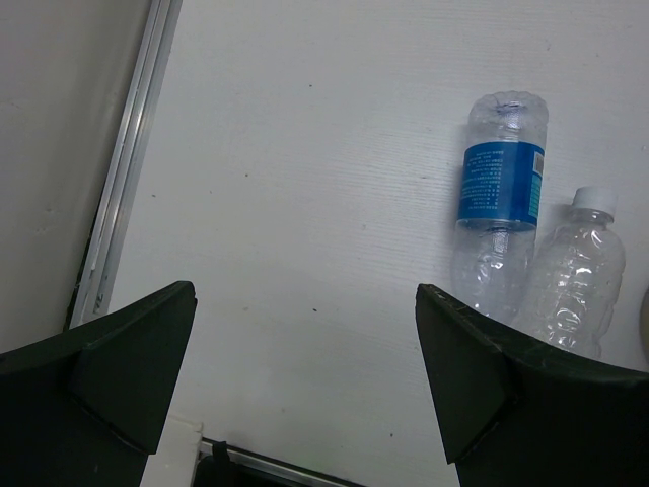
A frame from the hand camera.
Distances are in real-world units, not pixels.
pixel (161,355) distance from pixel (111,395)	28 millimeters
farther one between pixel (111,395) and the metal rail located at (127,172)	the metal rail located at (127,172)
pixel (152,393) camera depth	115 millimeters
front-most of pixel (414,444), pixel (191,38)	pixel (414,444)
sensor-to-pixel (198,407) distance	403 millimeters
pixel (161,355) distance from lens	121 millimeters
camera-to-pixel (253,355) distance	398 millimeters
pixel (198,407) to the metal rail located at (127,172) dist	274 millimeters
